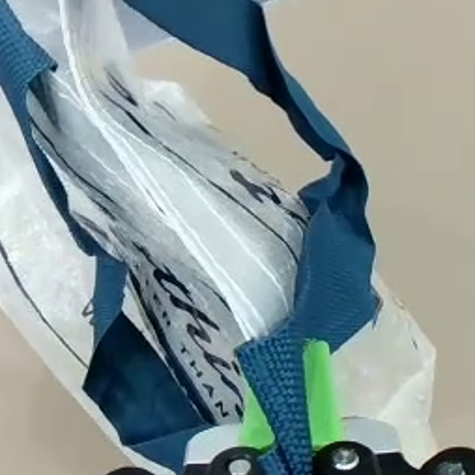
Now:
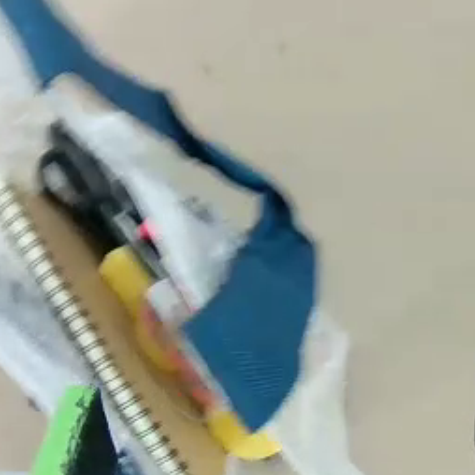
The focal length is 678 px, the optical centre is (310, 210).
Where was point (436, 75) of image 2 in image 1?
[442, 297]
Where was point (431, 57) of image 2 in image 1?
[441, 276]
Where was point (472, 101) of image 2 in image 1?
[473, 330]
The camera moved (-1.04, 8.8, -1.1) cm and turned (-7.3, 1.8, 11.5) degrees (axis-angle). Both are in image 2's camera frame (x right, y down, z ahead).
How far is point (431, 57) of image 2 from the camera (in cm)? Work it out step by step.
Same point in image 1: (441, 276)
Lens distortion: too large to triangulate
Estimated depth ≈ 52.3 cm
